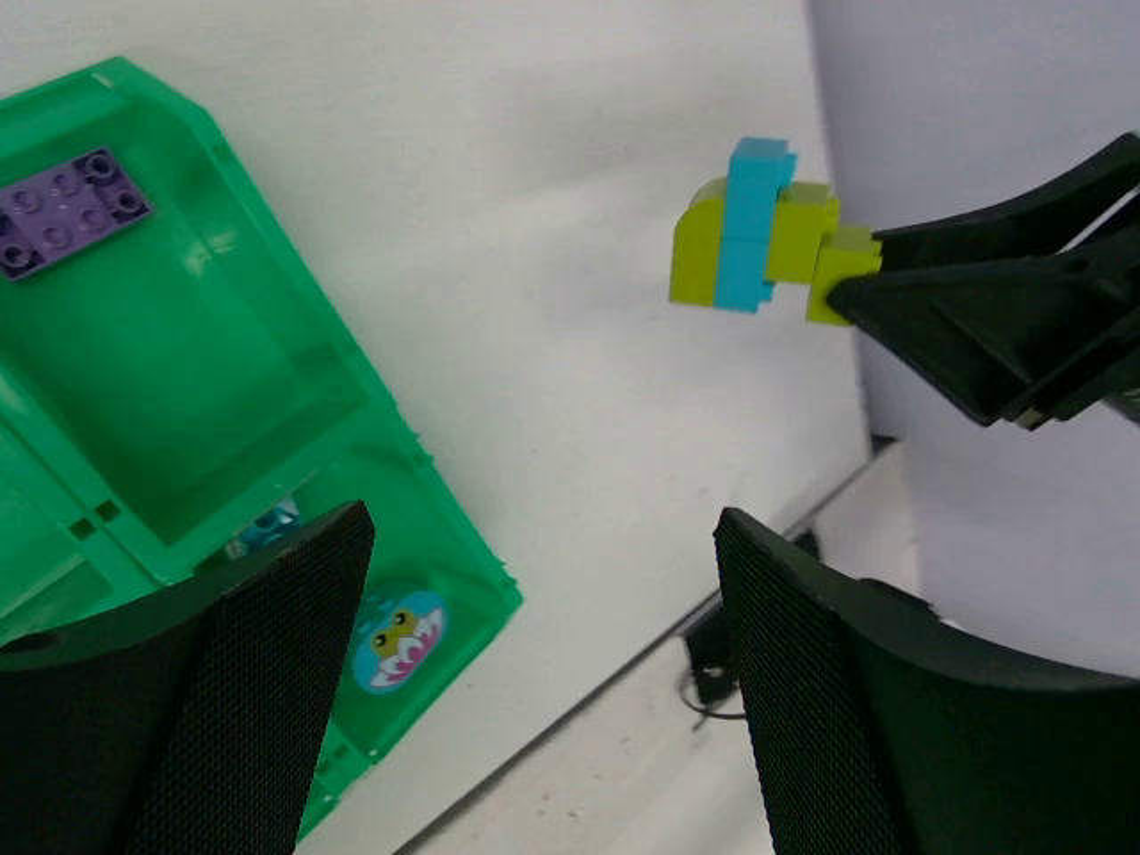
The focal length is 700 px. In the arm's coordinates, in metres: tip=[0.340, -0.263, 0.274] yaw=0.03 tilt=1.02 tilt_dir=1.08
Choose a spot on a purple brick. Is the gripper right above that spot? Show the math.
Purple brick: at (68, 205)
Spot straight below the gripper: (277, 454)
Gap right in the picture: about -0.070 m
Gap up in the picture: about 0.104 m
Picture right, in the arm's axes = (cos(yaw), sin(yaw)) = (cos(0.03), sin(0.03)) = (1.000, 0.030)
Picture up, in the arm's axes = (-sin(yaw), cos(yaw)) = (-0.030, 1.000)
Move = gap right * picture right + gap up * picture up = -0.070 * (1.000, 0.030) + 0.104 * (-0.030, 1.000) = (-0.073, 0.102) m
New position = tip + move = (0.340, -0.263) + (-0.073, 0.102) = (0.267, -0.161) m
Length of the move = sqrt((-0.073)^2 + 0.102^2) = 0.125 m
Lined up (within 0.02 m)? 0.125 >= 0.02, so no
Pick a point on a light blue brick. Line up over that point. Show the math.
Light blue brick: at (761, 164)
Spot straight below the gripper: (277, 454)
Gap right in the picture: about 0.135 m
Gap up in the picture: about 0.114 m
Picture right, in the arm's axes = (cos(yaw), sin(yaw)) = (cos(0.03), sin(0.03)) = (1.000, 0.030)
Picture up, in the arm's axes = (-sin(yaw), cos(yaw)) = (-0.030, 1.000)
Move = gap right * picture right + gap up * picture up = 0.135 * (1.000, 0.030) + 0.114 * (-0.030, 1.000) = (0.132, 0.118) m
New position = tip + move = (0.340, -0.263) + (0.132, 0.118) = (0.472, -0.145) m
Length of the move = sqrt(0.132^2 + 0.118^2) = 0.177 m
Lined up before the move (within 0.02 m)? 0.177 >= 0.02, so no
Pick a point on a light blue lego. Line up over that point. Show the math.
Light blue lego: at (741, 289)
Spot straight below the gripper: (277, 454)
Gap right in the picture: about 0.150 m
Gap up in the picture: about 0.071 m
Picture right, in the arm's axes = (cos(yaw), sin(yaw)) = (cos(0.03), sin(0.03)) = (1.000, 0.030)
Picture up, in the arm's axes = (-sin(yaw), cos(yaw)) = (-0.030, 1.000)
Move = gap right * picture right + gap up * picture up = 0.150 * (1.000, 0.030) + 0.071 * (-0.030, 1.000) = (0.148, 0.075) m
New position = tip + move = (0.340, -0.263) + (0.148, 0.075) = (0.488, -0.188) m
Length of the move = sqrt(0.148^2 + 0.075^2) = 0.166 m
Lined up before the move (within 0.02 m)? 0.166 >= 0.02, so no
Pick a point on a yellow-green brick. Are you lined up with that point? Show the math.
Yellow-green brick: at (806, 218)
Spot straight below the gripper: (277, 454)
Gap right in the picture: about 0.153 m
Gap up in the picture: about 0.095 m
Picture right, in the arm's axes = (cos(yaw), sin(yaw)) = (cos(0.03), sin(0.03)) = (1.000, 0.030)
Picture up, in the arm's axes = (-sin(yaw), cos(yaw)) = (-0.030, 1.000)
Move = gap right * picture right + gap up * picture up = 0.153 * (1.000, 0.030) + 0.095 * (-0.030, 1.000) = (0.150, 0.100) m
New position = tip + move = (0.340, -0.263) + (0.150, 0.100) = (0.490, -0.163) m
Length of the move = sqrt(0.150^2 + 0.100^2) = 0.180 m
Lined up (within 0.02 m)? 0.180 >= 0.02, so no
